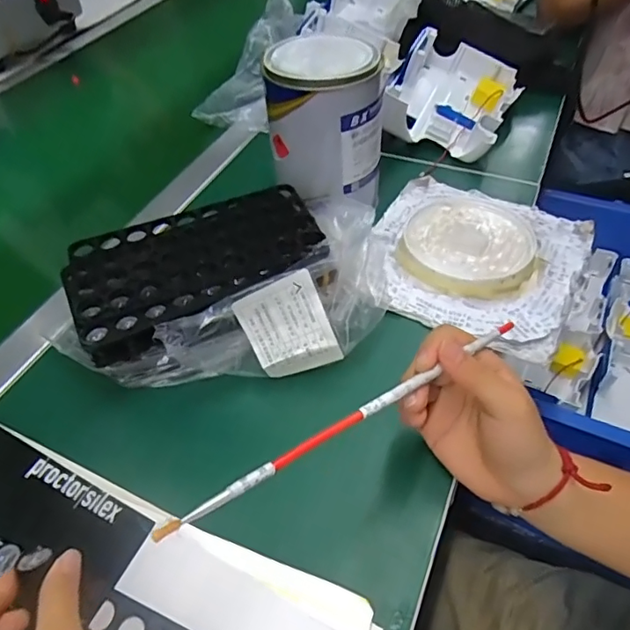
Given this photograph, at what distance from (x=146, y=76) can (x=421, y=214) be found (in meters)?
1.16

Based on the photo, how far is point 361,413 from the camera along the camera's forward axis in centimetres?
28.8

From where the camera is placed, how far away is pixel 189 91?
1699mm

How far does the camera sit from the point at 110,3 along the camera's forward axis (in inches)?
47.16

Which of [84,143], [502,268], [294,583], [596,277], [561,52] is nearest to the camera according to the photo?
[294,583]

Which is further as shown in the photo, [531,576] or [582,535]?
[531,576]

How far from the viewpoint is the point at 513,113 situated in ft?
2.25

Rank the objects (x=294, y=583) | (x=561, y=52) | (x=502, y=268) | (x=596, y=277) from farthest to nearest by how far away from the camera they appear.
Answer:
(x=596, y=277), (x=561, y=52), (x=502, y=268), (x=294, y=583)

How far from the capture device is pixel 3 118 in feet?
2.99

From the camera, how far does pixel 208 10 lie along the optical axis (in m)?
1.60

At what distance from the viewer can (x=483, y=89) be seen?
0.66 m

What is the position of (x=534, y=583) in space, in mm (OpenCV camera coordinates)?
(195, 239, 471)

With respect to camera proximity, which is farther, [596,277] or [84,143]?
[84,143]

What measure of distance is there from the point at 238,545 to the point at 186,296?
176mm

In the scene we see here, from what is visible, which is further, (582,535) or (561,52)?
(561,52)

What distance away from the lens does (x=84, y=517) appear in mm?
342

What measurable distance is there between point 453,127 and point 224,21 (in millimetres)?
1310

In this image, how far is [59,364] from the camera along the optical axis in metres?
0.43

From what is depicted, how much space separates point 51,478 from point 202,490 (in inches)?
4.05

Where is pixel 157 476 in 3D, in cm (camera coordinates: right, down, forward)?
(-11.1, 11.4, 37.6)

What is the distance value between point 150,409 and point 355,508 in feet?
0.56

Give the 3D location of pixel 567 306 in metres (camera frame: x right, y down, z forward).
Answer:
(0.213, -0.007, 0.448)

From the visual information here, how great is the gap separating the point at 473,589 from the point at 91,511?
13.51 inches
